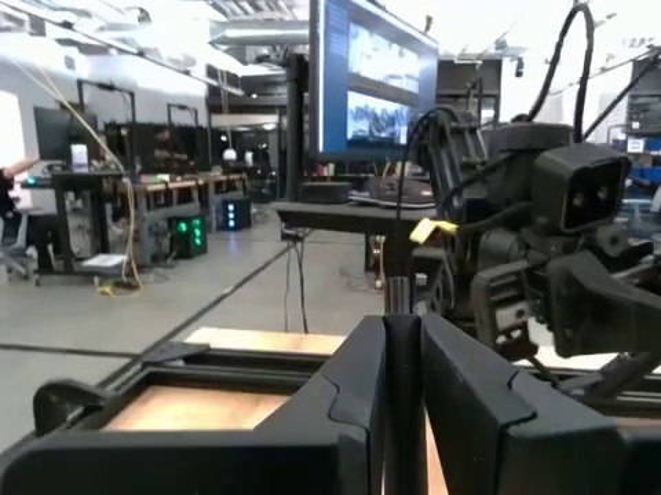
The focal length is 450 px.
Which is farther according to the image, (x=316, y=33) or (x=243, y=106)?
(x=243, y=106)

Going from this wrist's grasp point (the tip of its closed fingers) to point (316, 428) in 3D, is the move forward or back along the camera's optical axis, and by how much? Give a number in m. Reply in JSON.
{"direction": "back", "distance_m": 0.051}

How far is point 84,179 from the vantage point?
12.611 ft

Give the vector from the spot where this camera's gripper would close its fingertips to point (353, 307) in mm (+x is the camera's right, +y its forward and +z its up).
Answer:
(152, 3123, -414)

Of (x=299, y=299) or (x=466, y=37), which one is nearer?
(x=299, y=299)

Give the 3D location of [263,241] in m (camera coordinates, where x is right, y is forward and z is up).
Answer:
(-0.768, 5.246, 0.071)

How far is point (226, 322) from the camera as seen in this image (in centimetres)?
301.4

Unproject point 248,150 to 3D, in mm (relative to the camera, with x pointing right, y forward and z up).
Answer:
(-975, 5429, 1165)

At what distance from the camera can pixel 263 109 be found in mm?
5459

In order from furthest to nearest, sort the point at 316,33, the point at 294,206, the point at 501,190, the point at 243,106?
the point at 243,106, the point at 294,206, the point at 316,33, the point at 501,190

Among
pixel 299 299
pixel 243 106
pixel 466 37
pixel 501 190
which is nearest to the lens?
pixel 501 190

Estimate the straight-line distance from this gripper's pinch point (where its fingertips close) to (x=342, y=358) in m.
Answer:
0.031

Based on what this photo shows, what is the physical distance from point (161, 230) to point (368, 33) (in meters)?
3.762

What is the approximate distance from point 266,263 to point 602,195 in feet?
13.832

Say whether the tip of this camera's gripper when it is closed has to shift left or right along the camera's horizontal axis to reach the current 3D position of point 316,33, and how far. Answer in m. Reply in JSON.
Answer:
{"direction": "left", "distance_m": 0.048}

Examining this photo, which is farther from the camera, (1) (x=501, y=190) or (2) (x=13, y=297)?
(2) (x=13, y=297)

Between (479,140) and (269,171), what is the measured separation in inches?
203.88

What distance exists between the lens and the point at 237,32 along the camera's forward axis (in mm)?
5161

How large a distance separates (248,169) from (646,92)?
175.72 inches

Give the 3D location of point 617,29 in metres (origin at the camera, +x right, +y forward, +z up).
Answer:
(2.851, 4.244, 2.169)

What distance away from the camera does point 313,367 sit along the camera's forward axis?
533 millimetres

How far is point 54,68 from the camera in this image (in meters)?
4.885

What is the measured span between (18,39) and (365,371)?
6.015m

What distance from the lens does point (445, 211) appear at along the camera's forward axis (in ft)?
1.482

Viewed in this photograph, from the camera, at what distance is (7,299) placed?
3523mm

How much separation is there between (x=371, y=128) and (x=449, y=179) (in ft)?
2.570

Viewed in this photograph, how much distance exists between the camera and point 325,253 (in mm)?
4755
